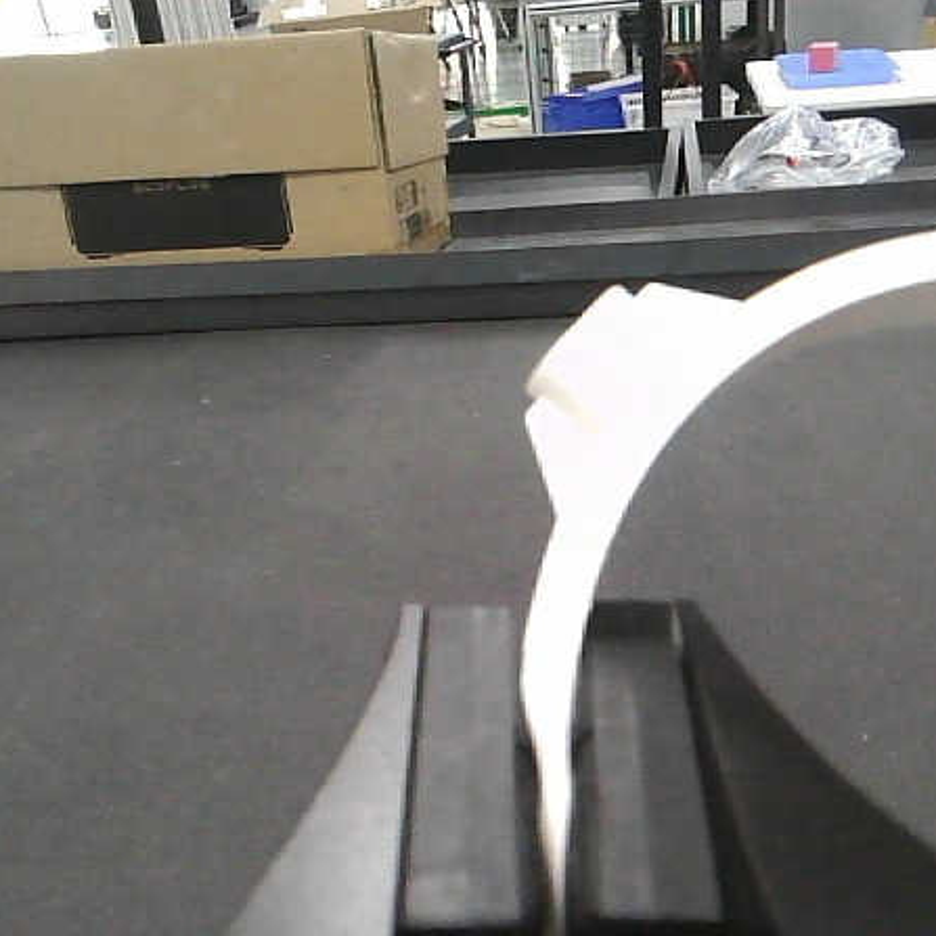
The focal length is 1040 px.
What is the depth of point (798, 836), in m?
0.075
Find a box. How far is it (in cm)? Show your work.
Pixel: (271, 145)
Opposite edges: (186, 45), (198, 261)
Size in pixels = √((198 - 186)² + (261 - 45)²) = 216 px
Real size ≈ 21.1 cm
Depth = focal length · real size / size in pixels = 1040 · 21.1 / 216 = 101.6 cm
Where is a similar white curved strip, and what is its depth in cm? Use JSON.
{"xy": [629, 371], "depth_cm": 13.8}
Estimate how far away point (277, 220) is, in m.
1.056
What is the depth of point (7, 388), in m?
1.018
